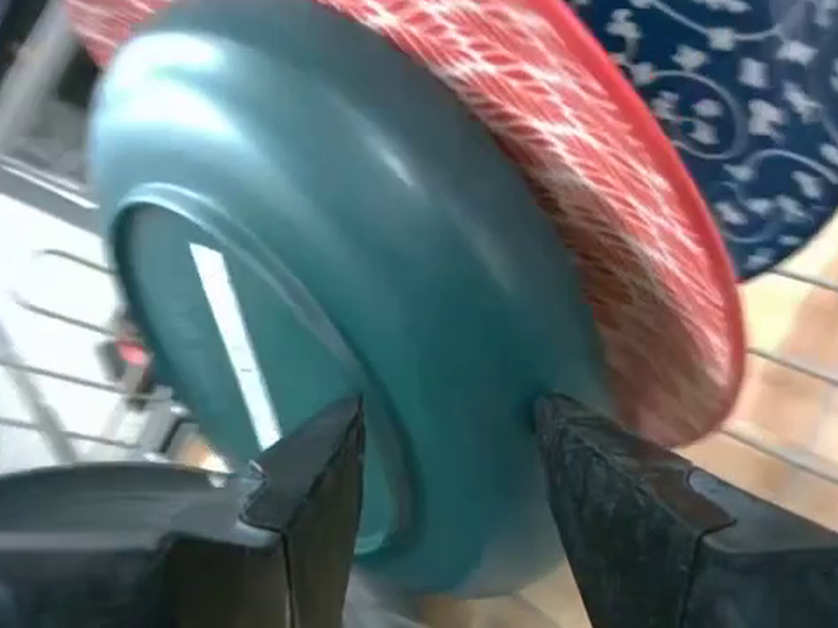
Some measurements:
**is the teal bowl at pixel x=361, y=294 left of the jaws
Write 1 for yes and 0 for no.**
1

**Lateral shift needed to align the end effector with the red patterned plate at pixel x=608, y=224? (in cm)**
2.6 centimetres to the right

